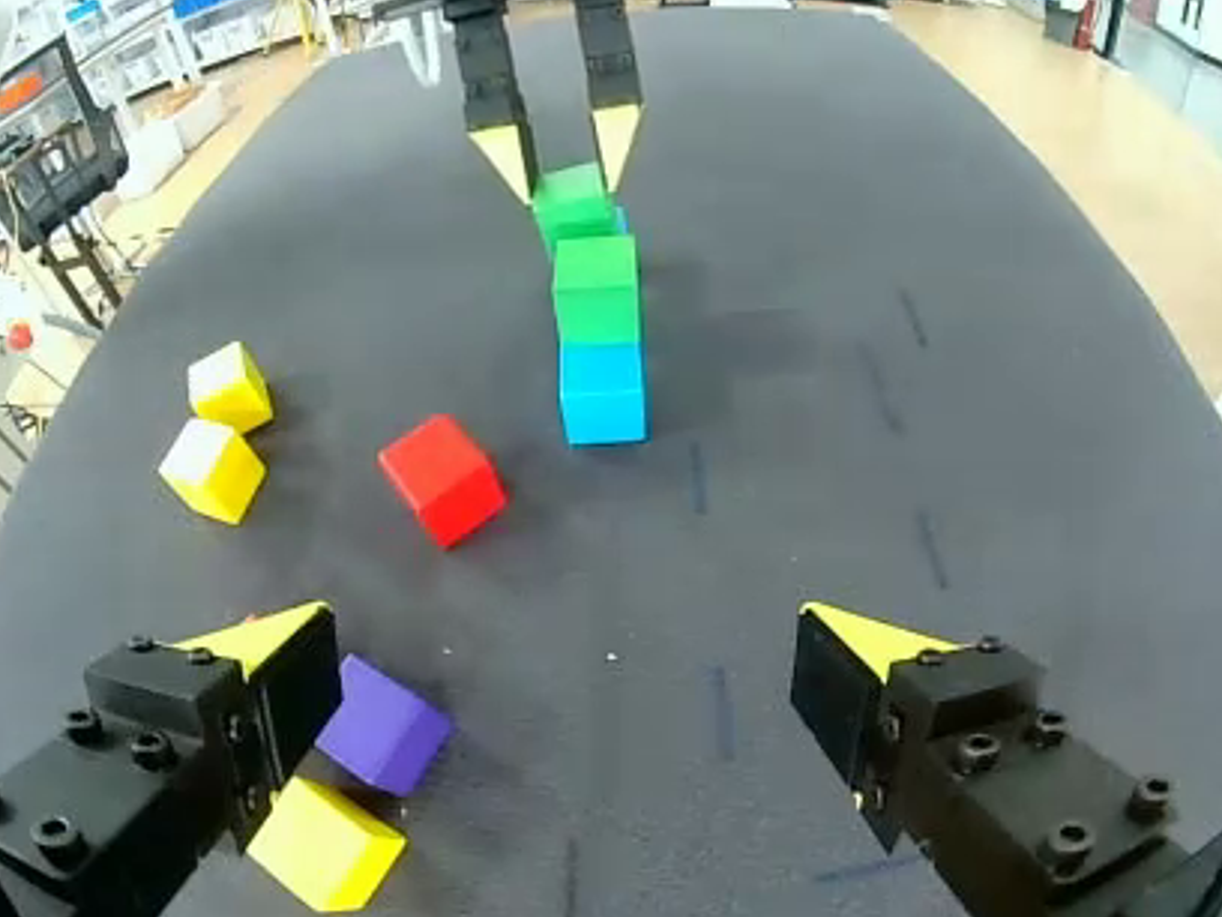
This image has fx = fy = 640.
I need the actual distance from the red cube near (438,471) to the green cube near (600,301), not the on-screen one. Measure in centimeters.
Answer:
Close to 8.2 centimeters.
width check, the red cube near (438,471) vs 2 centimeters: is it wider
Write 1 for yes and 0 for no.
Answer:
1
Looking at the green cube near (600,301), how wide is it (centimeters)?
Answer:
About 2.8 centimeters, judging by the image.
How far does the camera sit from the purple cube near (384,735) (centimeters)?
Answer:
About 15.0 centimeters from the camera.
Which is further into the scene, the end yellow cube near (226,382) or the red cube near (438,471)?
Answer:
The more distant is the end yellow cube.
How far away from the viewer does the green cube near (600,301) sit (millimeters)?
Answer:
222 millimeters.
